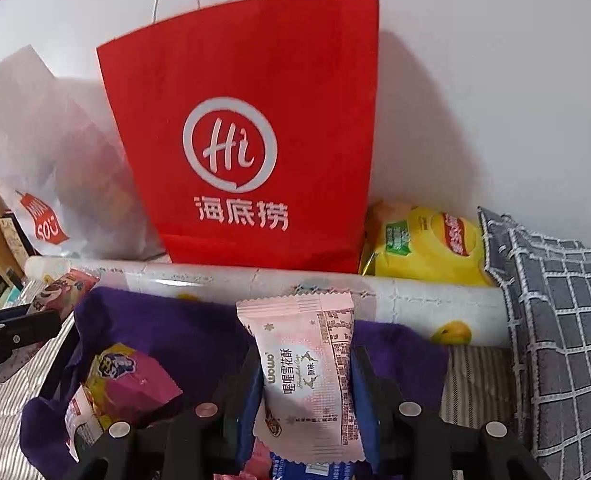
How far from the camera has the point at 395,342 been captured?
0.22 meters

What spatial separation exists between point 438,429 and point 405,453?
0.01m

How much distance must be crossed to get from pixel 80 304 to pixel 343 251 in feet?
0.93

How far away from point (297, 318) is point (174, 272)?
7.59 inches

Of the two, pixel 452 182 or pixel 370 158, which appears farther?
pixel 452 182

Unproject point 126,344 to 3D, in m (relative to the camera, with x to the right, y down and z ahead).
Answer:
(-0.176, 0.101, 0.255)

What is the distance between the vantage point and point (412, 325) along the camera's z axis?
0.747ft

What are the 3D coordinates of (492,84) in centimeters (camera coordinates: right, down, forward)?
(19.8, -17.1, 22.4)

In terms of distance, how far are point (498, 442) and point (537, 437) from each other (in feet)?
0.56

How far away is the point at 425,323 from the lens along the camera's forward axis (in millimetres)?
227

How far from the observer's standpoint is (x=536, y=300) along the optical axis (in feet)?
0.58

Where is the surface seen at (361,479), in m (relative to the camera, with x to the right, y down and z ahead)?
(0.045, 0.164, 0.150)

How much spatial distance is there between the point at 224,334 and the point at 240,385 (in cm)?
17.9

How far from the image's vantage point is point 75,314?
0.795 ft

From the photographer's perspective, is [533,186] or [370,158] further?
[533,186]

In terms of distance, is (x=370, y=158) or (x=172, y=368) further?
(x=172, y=368)

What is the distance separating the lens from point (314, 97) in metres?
0.18

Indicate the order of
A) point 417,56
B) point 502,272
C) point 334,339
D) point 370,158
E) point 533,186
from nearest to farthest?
point 334,339 < point 370,158 < point 417,56 < point 502,272 < point 533,186

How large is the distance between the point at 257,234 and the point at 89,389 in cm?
20.1

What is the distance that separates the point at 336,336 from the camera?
0.11 metres

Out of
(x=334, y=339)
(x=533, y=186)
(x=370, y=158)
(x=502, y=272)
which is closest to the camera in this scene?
(x=334, y=339)

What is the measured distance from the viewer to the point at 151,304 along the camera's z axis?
0.871ft

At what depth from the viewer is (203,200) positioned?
269 mm
